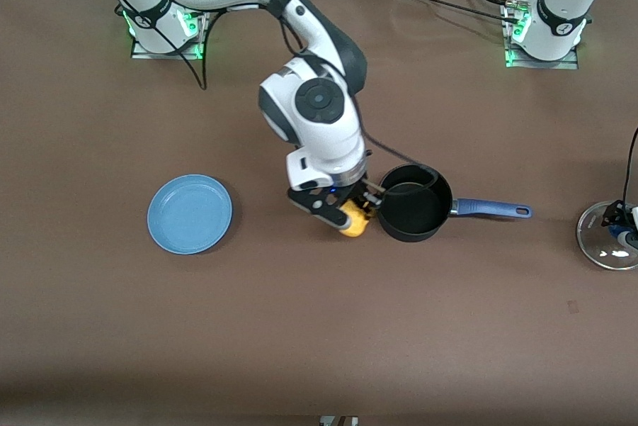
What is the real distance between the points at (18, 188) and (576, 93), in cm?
144.0
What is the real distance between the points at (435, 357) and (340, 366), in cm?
20.8
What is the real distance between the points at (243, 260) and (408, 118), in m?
0.549
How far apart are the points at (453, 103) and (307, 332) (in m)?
0.689
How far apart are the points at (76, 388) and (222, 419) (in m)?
0.323
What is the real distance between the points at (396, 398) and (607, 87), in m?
0.965
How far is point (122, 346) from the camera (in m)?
1.012
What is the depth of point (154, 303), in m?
1.045
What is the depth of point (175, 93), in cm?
121.8
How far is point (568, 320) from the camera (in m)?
1.031
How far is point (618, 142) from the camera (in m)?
1.176
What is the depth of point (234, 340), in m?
1.016
